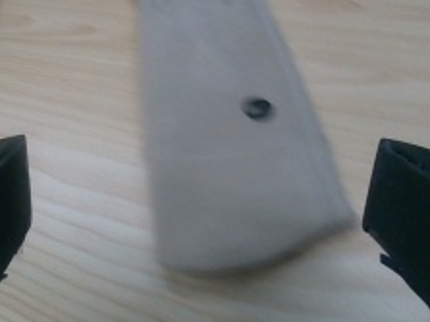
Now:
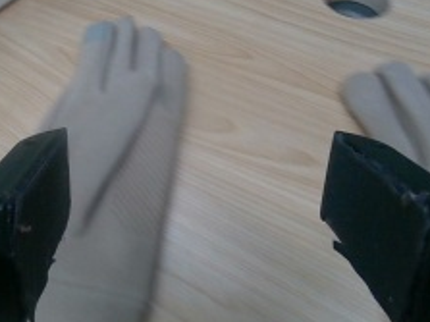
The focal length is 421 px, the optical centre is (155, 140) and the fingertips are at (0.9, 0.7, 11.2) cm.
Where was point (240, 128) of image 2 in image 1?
[36, 20]
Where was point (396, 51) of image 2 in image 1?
out of view
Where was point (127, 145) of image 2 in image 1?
out of view
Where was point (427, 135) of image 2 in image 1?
out of view
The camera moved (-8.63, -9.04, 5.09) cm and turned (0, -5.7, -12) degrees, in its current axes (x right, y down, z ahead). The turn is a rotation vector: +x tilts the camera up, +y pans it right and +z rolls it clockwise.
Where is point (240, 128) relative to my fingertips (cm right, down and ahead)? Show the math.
In image 1: (36, 20)
Lens distortion: small
With the camera's turn undone = (36, 20) rotated by (0, 5.7, 12) degrees = (107, 5)
Disparity in x = 107 - 240 = -133 px
Pixels from centre = 107 - 155 = -48 px
Depth = (focal length * move right - pixels from centre * move ahead) / disparity = (421 * (-8.63) - (-48) * 5.09) / (-133) = (-3633.23 - (-244.32)) / (-133) = -3388.91 / (-133) = 25.5 cm
Right of the camera = (x - centre x) * depth / focal length = (240 - 155) * 25.5 / 421 = 5.1 cm
Down from the camera = (y - centre y) * depth / focal length = (128 - 140) * 25.5 / 421 = -0.7 cm
From the fingertips = (right, down, depth) - fingertips = (5.1, -0.7, 25.5) - (0.9, 0.7, 11.2) = (4.2, -1.4, 14.3) cm
Between the fingers? no
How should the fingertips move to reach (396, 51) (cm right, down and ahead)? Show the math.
In image 1: out of view, so can't triangulate
Estimated depth: about 28.8 cm
Right of the camera: about 16.6 cm
Down from the camera: about -6.2 cm
From the fingertips = (right, down, depth) - fingertips = (16.6, -6.2, 28.8) - (0.9, 0.7, 11.2) = (15.7, -6.9, 17.6) cm
Between the fingers? no
